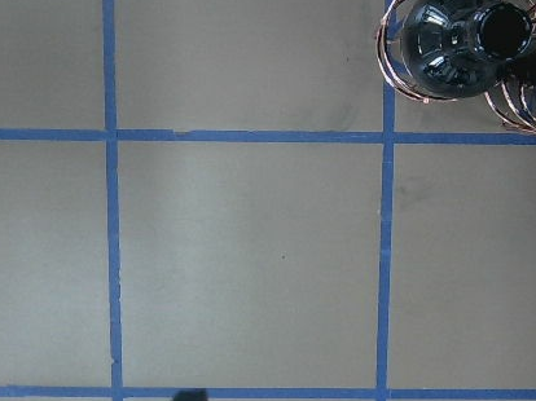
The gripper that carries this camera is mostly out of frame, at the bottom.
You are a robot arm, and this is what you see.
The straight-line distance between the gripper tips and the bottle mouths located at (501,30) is 18.3 cm.
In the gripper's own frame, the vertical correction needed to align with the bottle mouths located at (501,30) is 11.2 cm up.
